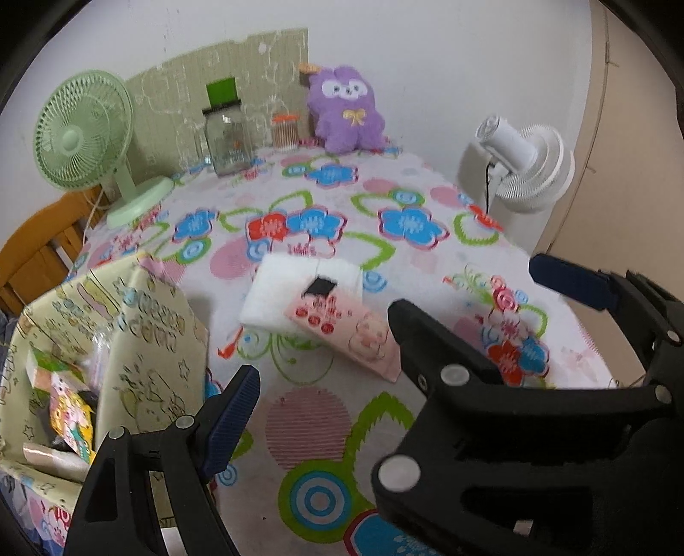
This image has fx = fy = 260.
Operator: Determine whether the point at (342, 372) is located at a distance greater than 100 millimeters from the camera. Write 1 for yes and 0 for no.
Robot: 1
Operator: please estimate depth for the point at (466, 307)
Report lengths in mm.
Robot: It's roughly 210 millimeters from the lens.
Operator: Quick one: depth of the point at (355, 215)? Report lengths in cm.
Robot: Its depth is about 29.8 centimeters.
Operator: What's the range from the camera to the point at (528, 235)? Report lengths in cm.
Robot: 101.1 centimeters from the camera.
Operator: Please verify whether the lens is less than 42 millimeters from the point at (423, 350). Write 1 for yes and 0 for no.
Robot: 0
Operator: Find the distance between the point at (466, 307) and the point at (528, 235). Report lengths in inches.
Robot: Just about 45.6 inches.
